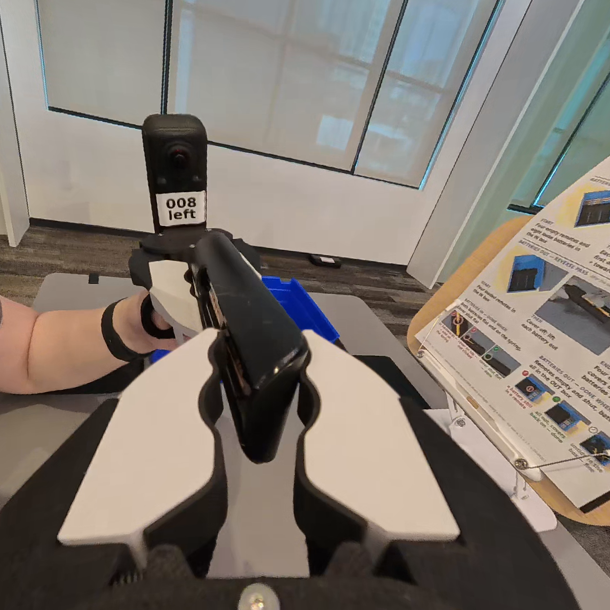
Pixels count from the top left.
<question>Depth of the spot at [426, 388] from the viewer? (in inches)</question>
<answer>28.6 in</answer>
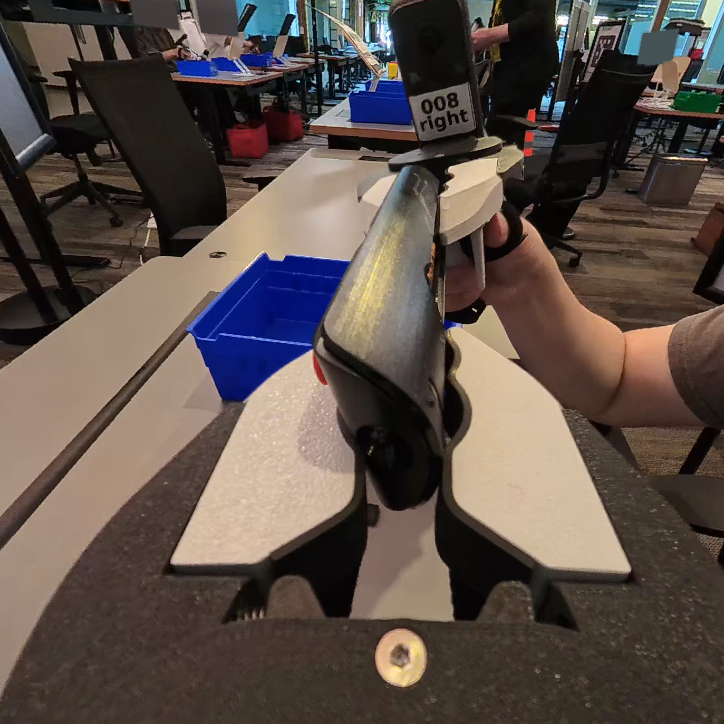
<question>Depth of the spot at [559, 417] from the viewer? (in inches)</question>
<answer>3.5 in</answer>
